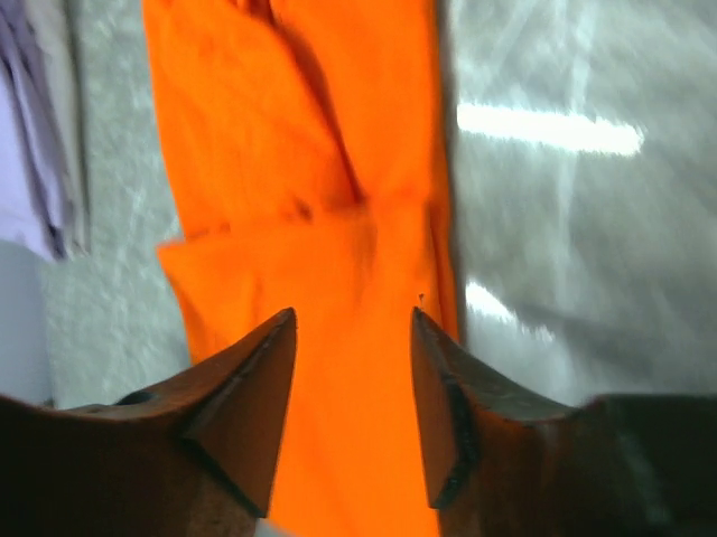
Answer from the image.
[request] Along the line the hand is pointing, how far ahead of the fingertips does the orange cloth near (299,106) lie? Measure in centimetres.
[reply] About 9.4 cm
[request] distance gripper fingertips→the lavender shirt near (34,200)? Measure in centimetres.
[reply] About 36.9 cm
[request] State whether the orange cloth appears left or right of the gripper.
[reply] Left
